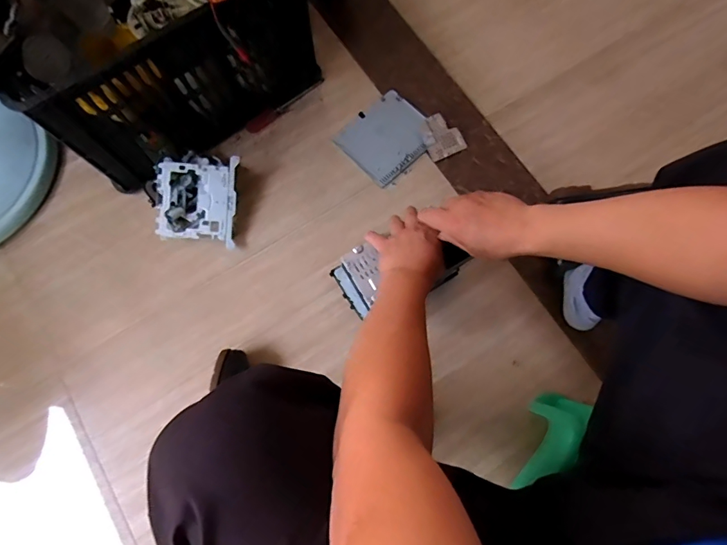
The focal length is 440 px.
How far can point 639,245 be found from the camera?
1.219ft

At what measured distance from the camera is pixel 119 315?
852mm

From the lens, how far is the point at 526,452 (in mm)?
776

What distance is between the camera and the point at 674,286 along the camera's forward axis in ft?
1.22

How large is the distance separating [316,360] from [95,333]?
0.42 meters

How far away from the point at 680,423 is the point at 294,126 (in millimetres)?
823

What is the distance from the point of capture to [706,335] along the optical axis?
1.303ft

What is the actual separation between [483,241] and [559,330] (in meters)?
0.41

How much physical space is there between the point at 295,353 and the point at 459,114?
0.59 metres

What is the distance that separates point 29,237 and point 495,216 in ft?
3.00

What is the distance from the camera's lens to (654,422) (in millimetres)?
421

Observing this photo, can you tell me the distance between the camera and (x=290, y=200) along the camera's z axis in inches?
34.72

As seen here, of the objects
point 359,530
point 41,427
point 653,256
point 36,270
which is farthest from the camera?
point 36,270

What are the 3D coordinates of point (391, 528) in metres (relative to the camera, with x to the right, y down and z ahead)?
(0.015, 0.141, 0.242)

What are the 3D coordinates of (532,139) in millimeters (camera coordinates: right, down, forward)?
(371, -291, 955)

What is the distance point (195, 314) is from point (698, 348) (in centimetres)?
75.0

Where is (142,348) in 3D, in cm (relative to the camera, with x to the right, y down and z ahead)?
(-40.4, 13.8, 82.8)

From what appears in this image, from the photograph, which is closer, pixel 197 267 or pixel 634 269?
pixel 634 269

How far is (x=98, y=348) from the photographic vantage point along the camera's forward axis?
33.07 inches

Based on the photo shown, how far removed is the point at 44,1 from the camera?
64.5 cm

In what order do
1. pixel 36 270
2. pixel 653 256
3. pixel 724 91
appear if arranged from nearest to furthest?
pixel 653 256, pixel 36 270, pixel 724 91

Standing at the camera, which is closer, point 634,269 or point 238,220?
point 634,269
